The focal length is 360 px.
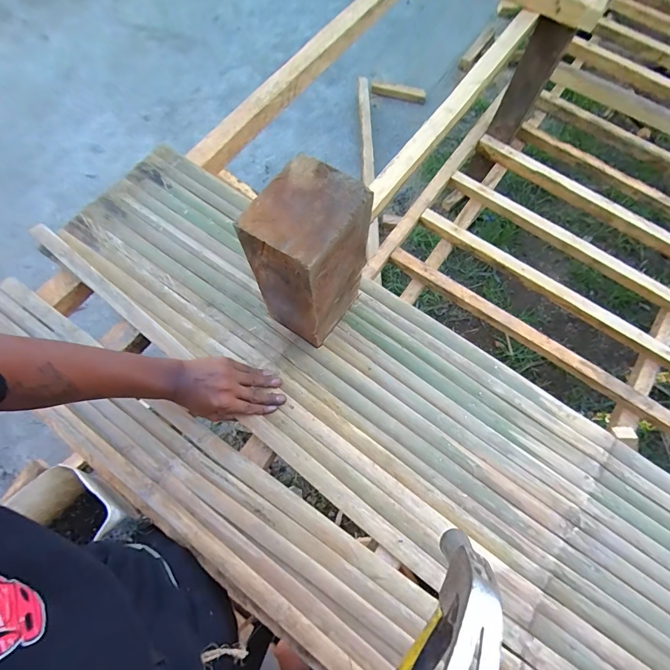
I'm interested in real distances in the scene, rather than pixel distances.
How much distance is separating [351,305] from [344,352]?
7.9 cm

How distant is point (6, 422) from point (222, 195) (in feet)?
3.78

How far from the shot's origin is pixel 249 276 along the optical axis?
0.61m

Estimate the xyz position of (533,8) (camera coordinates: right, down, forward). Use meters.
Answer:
(0.499, -0.822, 0.911)

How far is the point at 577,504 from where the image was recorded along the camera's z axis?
506 millimetres

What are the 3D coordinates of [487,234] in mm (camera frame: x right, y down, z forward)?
(652, -430, 1547)

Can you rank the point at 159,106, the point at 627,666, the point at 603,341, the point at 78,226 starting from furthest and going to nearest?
the point at 159,106
the point at 603,341
the point at 78,226
the point at 627,666

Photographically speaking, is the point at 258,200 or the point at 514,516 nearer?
the point at 258,200

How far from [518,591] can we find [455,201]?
58.93 inches

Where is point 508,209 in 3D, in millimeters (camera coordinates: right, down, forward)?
(593, -430, 1240)

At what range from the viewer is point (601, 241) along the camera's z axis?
5.292 ft

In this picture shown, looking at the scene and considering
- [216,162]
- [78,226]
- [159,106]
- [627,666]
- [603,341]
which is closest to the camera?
[627,666]

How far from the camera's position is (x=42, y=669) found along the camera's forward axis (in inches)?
8.07

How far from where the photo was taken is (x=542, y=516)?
49.9cm

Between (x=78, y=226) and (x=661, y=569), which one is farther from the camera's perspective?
(x=78, y=226)

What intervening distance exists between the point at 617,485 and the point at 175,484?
0.61 m

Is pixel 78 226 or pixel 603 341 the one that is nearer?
pixel 78 226

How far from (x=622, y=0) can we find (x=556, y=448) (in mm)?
2140

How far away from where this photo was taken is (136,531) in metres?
0.46

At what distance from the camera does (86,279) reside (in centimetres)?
57.5

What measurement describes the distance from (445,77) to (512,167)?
2.903 feet

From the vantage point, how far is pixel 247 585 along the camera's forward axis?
448 millimetres

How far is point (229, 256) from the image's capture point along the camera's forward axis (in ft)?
2.05
